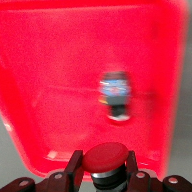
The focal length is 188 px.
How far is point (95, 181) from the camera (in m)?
0.136
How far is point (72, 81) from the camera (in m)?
0.286
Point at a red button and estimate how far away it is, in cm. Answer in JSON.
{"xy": [104, 157], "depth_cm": 14.3}
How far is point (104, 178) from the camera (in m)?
0.131
